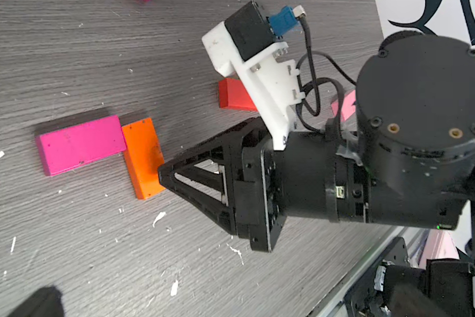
[INFO] the orange block near (143, 153) depth: 28.6 centimetres
[INFO] the orange block near (143, 153) breadth: 3.1 centimetres
